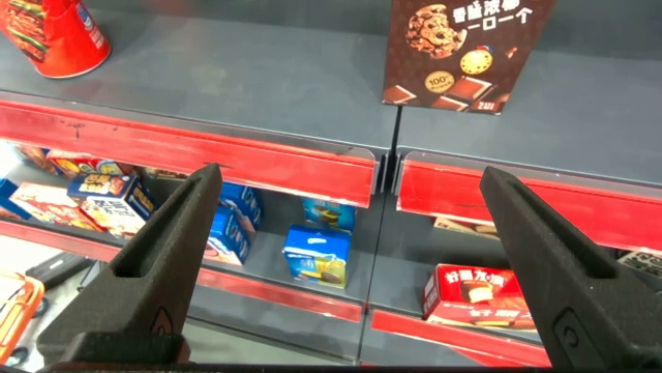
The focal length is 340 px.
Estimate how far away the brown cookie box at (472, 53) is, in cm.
21.9
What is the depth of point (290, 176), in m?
0.272
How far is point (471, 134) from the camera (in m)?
0.252
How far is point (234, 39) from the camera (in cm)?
33.6
